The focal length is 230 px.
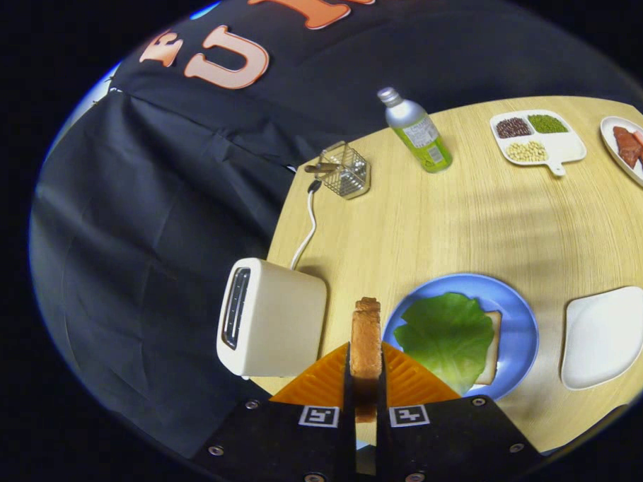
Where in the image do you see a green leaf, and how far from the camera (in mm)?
(448, 337), 226 mm

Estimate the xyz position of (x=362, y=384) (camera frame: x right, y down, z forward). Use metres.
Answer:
(0.016, 0.080, 0.092)

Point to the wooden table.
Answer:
(486, 213)

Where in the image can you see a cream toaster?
[270, 328]

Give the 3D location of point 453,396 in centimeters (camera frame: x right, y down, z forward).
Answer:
(5.2, 7.7, 6.5)

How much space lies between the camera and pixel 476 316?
215 millimetres

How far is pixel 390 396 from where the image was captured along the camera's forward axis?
7.4 centimetres

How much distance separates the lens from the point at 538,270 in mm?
192

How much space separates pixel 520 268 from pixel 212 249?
1001 mm

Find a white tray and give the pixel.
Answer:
(604, 337)

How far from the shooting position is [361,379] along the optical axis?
9.3cm

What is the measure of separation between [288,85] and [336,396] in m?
0.804

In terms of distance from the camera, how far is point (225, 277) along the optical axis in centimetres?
92.4

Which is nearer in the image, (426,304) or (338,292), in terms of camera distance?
(426,304)

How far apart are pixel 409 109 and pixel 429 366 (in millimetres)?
405

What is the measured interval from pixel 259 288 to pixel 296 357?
0.156 meters

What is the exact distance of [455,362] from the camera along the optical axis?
8.03 inches

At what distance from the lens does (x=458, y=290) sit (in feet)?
0.834

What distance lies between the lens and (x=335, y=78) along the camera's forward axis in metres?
0.493

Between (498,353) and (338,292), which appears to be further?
(338,292)

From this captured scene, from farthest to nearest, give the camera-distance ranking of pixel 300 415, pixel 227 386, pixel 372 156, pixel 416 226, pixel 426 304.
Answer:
pixel 227 386, pixel 372 156, pixel 416 226, pixel 426 304, pixel 300 415

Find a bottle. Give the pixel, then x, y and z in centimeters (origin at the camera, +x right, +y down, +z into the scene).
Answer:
(418, 132), at (13.7, -19.3, 29.5)

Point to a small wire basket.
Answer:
(344, 171)
